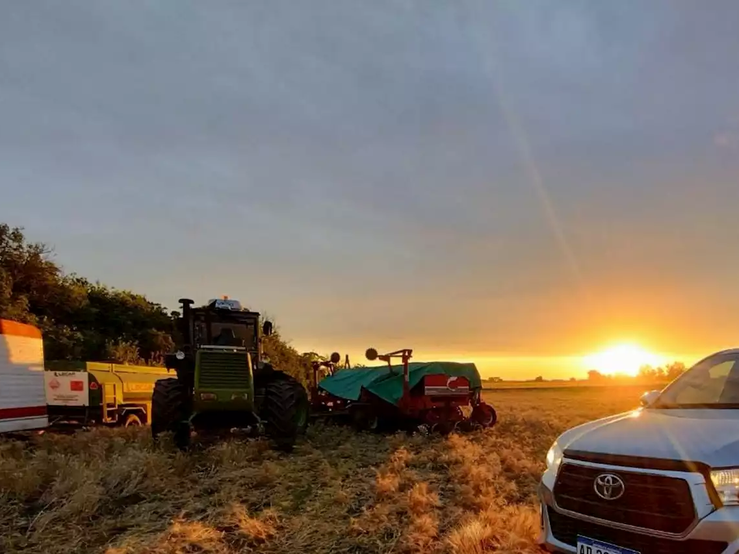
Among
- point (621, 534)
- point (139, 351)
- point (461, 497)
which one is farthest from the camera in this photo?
point (139, 351)

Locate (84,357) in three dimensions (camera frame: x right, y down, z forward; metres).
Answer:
(-11.83, 3.36, 26.33)

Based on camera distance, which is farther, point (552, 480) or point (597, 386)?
point (597, 386)

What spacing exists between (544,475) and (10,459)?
351 inches

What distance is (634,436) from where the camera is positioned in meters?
4.16

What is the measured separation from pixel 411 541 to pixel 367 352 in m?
10.6

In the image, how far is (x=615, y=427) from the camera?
4.55 metres

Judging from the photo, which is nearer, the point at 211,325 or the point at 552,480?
the point at 552,480

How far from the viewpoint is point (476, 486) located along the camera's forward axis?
8.18m

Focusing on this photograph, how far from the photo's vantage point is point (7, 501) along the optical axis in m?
7.64

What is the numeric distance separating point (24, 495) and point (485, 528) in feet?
18.7

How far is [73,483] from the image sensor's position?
7.95 meters

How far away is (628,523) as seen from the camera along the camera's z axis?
12.2ft

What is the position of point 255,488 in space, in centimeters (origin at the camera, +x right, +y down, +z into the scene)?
(-152, 283, 845)

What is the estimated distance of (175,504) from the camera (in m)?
7.59

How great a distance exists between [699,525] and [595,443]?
0.88m

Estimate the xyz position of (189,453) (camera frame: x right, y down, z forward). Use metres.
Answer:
(-3.03, 2.97, 10.66)

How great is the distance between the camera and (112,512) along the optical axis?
7282mm

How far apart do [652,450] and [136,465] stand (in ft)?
23.9

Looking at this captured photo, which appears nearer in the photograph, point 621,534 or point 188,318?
point 621,534

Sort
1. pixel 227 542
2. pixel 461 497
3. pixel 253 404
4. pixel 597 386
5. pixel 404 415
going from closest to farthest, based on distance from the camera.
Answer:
pixel 227 542, pixel 461 497, pixel 253 404, pixel 404 415, pixel 597 386

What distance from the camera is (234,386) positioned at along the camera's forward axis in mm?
11584

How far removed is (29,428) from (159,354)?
692 inches
